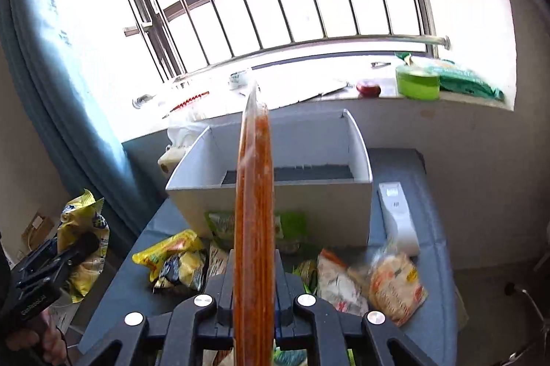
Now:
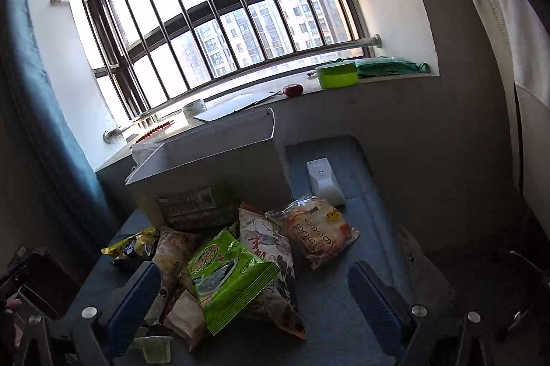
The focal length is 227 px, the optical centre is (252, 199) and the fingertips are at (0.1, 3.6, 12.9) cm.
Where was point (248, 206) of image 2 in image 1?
[328, 254]
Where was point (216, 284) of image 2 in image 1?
[297, 362]
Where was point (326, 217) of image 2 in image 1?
[406, 280]
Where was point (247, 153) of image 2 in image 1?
[340, 190]
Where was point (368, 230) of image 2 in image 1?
[435, 290]
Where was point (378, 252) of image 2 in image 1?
[439, 320]
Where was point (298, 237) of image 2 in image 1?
[379, 304]
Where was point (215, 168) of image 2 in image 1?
[294, 197]
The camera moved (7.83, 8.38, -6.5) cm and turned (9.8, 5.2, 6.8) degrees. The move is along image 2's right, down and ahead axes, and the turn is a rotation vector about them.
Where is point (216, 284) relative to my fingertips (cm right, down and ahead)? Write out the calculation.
Same point in image 1: (297, 362)
Lens distortion: too large to triangulate
Depth by eye: about 20.1 cm
Right of the camera: about -3.4 cm
Down from the camera: about 8.0 cm
Offset = (right, down, depth) - fingertips = (-3.4, 8.0, 20.1) - (0.1, 3.6, 12.9) = (-3.5, 4.4, 7.2) cm
Would the fingertips close on that exact spot? no
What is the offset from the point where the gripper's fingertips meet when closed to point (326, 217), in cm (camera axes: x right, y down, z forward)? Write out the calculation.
Same point in image 1: (406, 280)
Lens distortion: too large to triangulate
Depth by eye: about 26.7 cm
Right of the camera: about 9.1 cm
Down from the camera: about 2.2 cm
Offset = (right, down, depth) - fingertips = (9.1, 2.2, 26.7) - (0.1, 3.6, 12.9) = (9.0, -1.4, 13.8) cm
Would the fingertips close on that exact spot? no
